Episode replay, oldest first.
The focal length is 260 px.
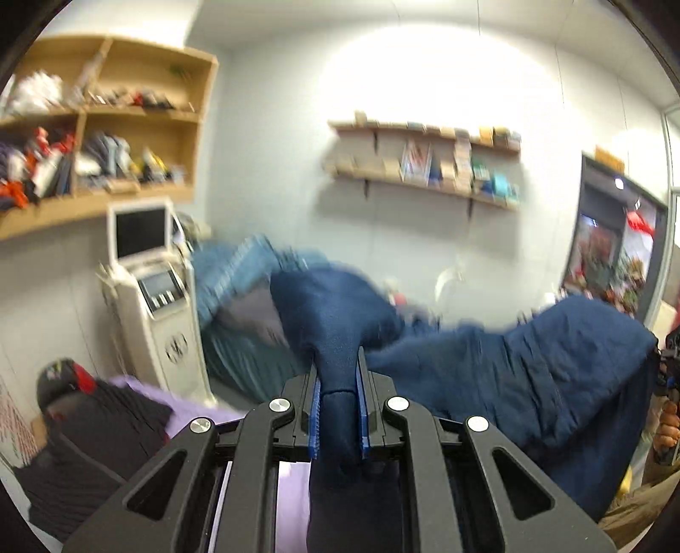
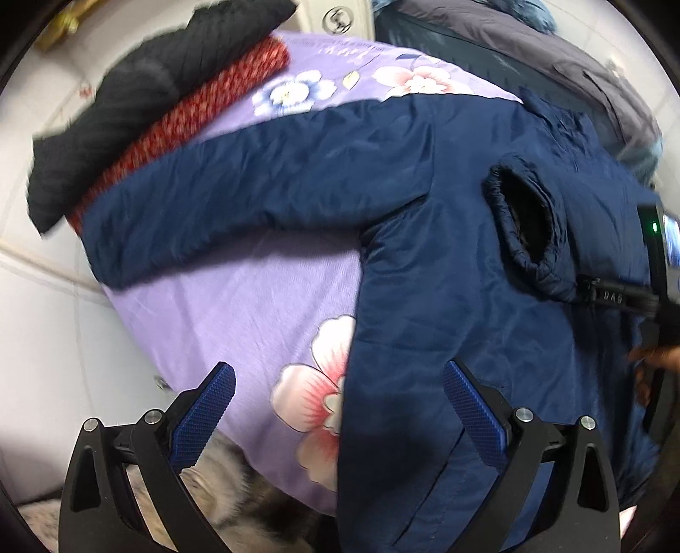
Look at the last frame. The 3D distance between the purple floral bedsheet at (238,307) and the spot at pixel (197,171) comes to 0.2 m.
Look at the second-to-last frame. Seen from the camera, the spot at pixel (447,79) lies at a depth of 1.3 m.
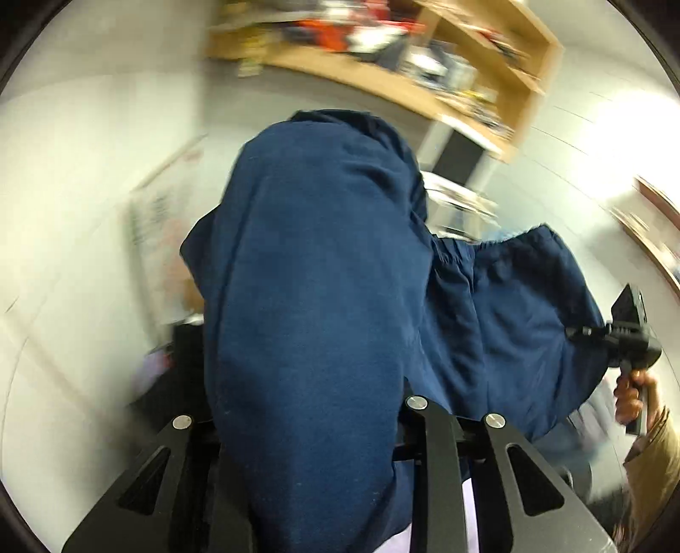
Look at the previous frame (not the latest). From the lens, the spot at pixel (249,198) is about 0.2 m away.
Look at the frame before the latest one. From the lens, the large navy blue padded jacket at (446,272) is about 0.2 m away.
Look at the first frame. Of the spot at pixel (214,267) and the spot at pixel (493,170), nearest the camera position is the spot at pixel (493,170).
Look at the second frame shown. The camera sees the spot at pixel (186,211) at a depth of 0.3 m.
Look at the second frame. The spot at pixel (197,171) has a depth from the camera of 0.3 m.
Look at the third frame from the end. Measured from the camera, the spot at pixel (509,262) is 1.5 m away.
